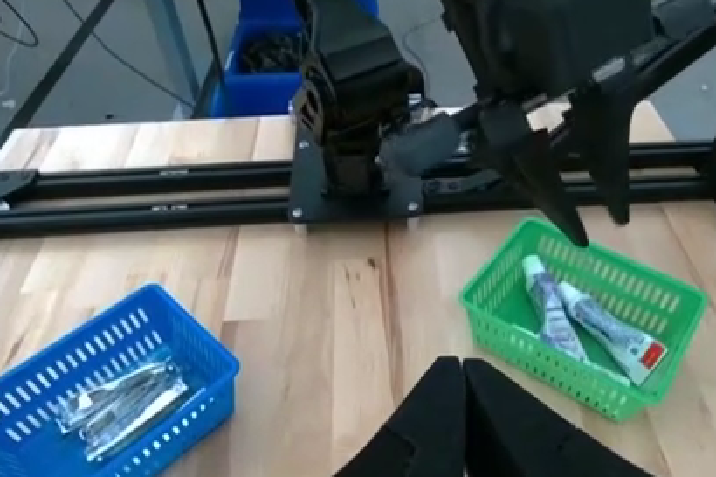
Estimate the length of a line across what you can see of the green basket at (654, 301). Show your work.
Real size ≈ 11.5 cm
Edge pixels: (547, 381), (606, 250)
Size in pixels = sqrt((606 - 547)^2 + (381 - 250)^2) = 144 px
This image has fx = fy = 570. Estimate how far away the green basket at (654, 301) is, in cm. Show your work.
Distance from the camera = focal length * real size / size in pixels = 570 * 11.5 / 144 = 45.5 cm
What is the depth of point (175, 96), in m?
2.20
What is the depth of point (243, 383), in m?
0.43
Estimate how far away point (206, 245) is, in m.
0.53
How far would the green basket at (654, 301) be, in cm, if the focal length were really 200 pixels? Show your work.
Distance from the camera = focal length * real size / size in pixels = 200 * 11.5 / 144 = 16.0 cm
